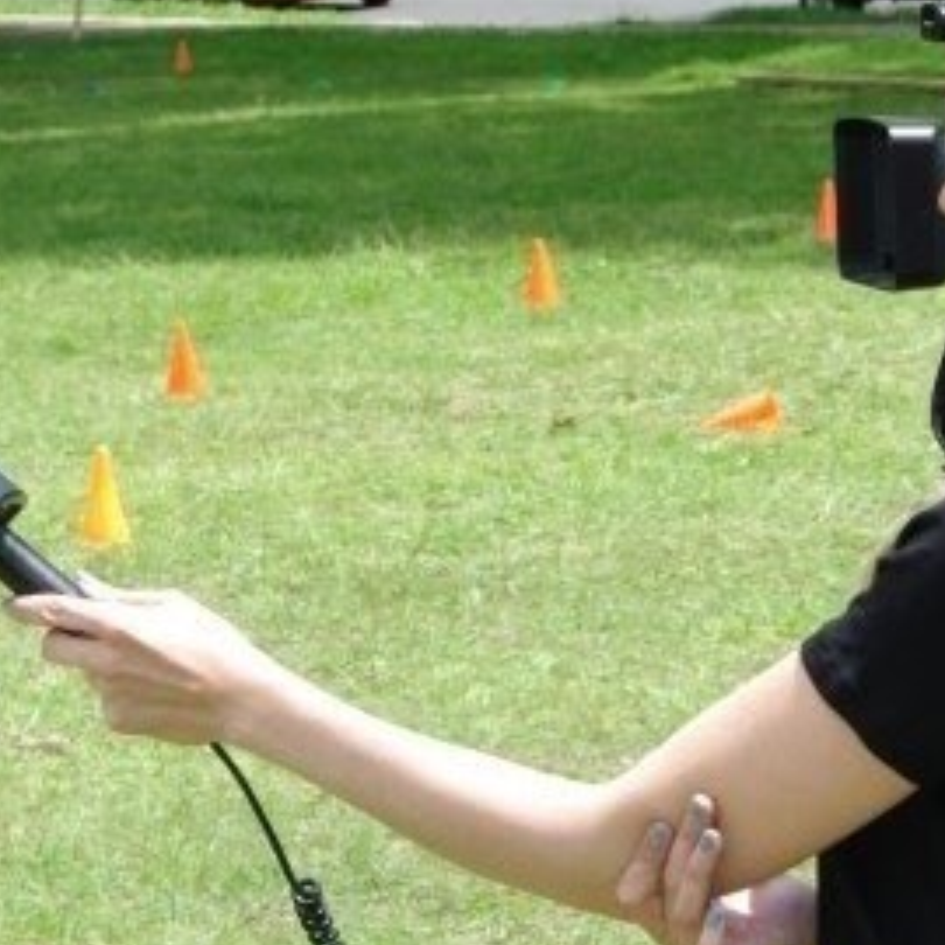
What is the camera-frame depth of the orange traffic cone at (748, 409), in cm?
1012.5
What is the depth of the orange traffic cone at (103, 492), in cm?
904.7
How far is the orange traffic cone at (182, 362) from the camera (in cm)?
1118.8
